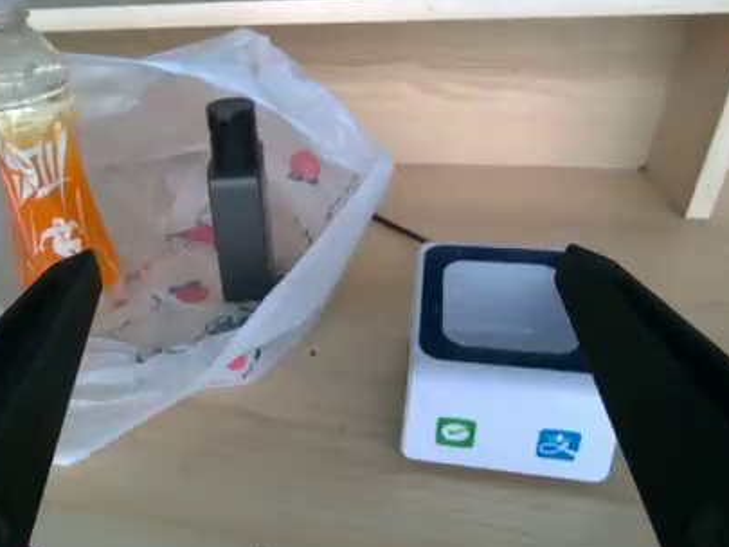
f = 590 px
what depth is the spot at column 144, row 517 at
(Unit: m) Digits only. 0.279
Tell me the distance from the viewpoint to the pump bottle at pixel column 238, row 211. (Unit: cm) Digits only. 39.0
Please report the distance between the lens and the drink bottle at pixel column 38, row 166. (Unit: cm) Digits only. 34.1
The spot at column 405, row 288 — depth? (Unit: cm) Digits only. 45.2
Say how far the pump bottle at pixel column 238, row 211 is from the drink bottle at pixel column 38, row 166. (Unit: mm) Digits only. 127
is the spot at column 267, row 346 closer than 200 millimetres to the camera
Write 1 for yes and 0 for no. 0
